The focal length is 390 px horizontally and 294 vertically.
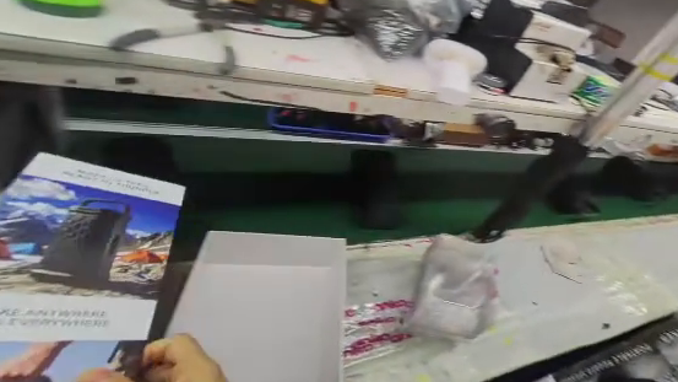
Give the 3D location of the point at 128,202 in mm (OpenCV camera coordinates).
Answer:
(-189, 11, 441)

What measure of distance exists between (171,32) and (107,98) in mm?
816

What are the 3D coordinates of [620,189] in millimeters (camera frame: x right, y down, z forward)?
(1041, 8, 1245)

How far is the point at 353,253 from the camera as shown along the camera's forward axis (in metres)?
0.780

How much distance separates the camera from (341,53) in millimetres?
496

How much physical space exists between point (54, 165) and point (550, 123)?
1.935ft

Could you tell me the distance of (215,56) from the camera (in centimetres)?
38.5

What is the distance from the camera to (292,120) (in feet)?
3.572

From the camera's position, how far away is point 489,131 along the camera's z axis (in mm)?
545

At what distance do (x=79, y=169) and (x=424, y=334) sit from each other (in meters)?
0.552

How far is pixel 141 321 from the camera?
0.361 meters

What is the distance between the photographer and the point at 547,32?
0.468 meters

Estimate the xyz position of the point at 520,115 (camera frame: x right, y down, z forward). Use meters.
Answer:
(0.260, -0.144, 0.508)

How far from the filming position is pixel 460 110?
50.7 cm

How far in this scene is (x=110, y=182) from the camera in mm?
456
